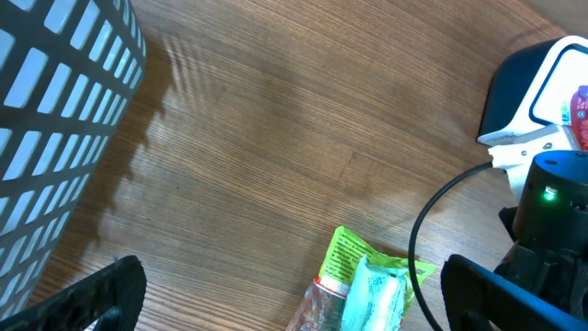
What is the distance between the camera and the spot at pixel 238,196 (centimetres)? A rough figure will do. 33 cm.
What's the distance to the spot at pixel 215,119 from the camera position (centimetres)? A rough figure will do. 32 cm.
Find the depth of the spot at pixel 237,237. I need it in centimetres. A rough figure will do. 33 cm.
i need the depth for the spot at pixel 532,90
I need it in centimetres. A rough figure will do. 32 cm.
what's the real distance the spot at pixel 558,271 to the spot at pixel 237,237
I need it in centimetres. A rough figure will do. 28 cm.
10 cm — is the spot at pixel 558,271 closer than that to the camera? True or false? False.
